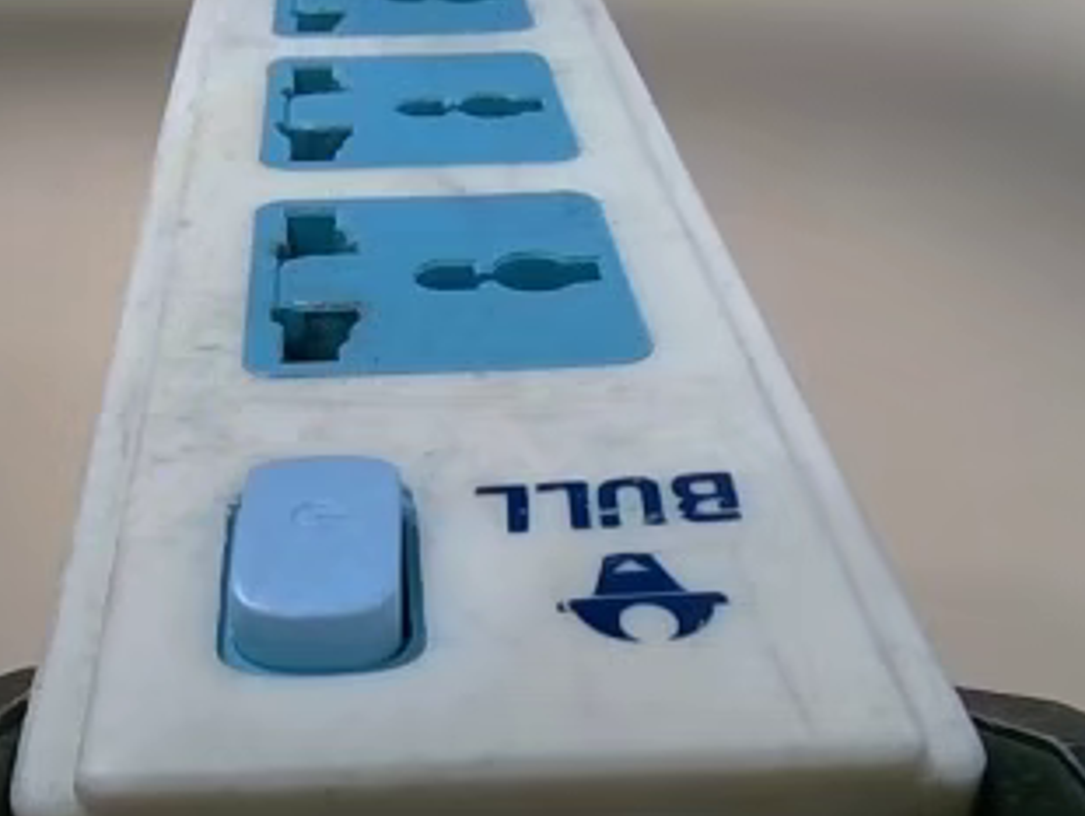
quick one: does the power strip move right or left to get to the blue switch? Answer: left
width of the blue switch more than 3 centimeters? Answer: nope
